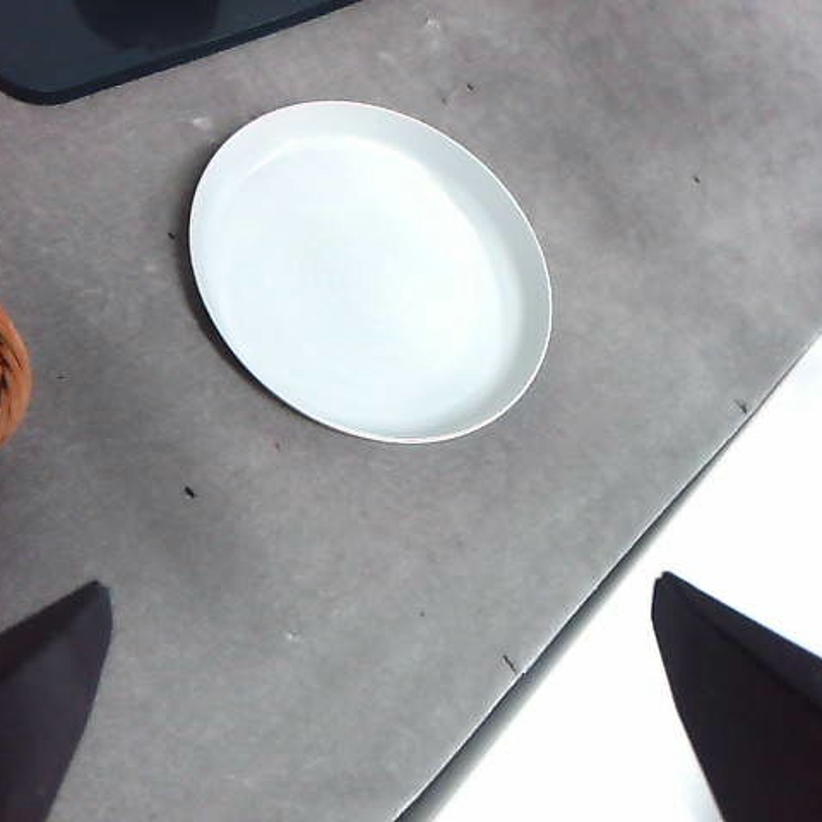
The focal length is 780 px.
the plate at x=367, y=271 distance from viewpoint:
15 inches
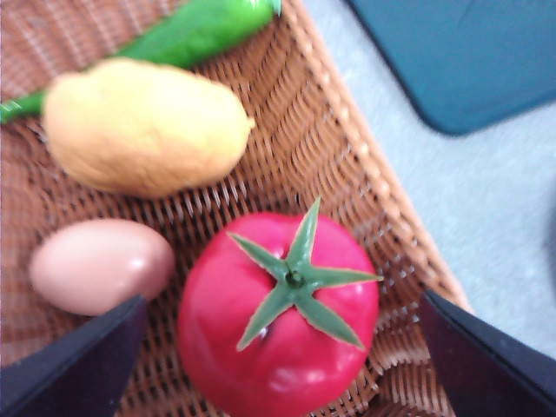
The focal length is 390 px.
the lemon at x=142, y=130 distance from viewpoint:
7 inches
